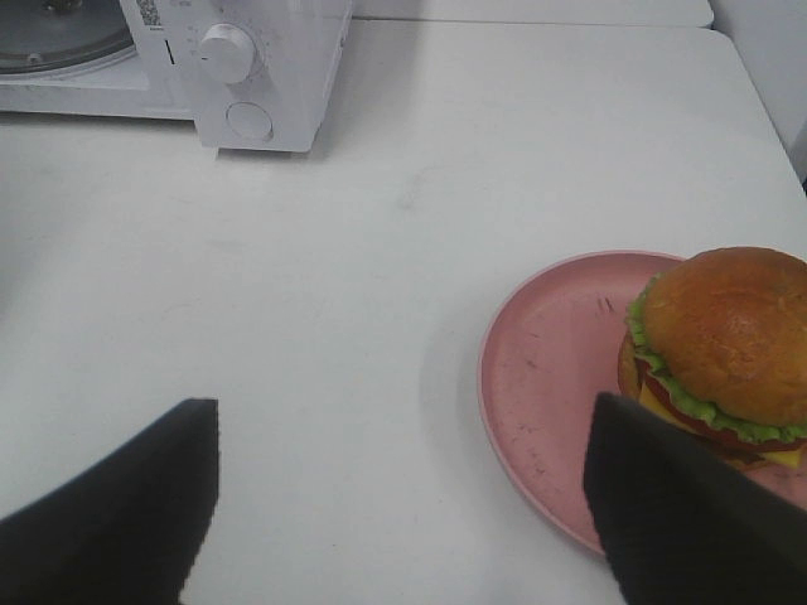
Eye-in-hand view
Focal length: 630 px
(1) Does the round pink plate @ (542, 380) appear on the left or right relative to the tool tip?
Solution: Right.
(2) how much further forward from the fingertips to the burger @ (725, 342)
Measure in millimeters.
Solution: 173 mm.
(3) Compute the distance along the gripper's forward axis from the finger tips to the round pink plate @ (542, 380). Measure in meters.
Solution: 0.240 m.
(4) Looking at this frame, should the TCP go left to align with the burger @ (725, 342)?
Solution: Nope.
